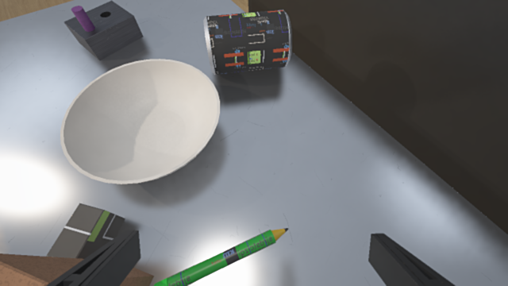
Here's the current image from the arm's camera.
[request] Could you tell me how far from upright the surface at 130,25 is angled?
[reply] 0°
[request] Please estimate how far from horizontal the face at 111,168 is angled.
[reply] 48°
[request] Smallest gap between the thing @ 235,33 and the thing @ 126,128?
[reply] 2.4 centimetres
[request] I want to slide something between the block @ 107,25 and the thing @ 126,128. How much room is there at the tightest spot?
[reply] 9.4 centimetres
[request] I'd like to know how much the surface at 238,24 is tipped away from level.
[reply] 15°
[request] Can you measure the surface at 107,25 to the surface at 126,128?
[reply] 17.2 centimetres
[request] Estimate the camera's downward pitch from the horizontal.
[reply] 60°
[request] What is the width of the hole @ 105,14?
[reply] 1.6 centimetres
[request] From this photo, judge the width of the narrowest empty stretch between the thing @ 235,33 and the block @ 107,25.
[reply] 12.2 centimetres
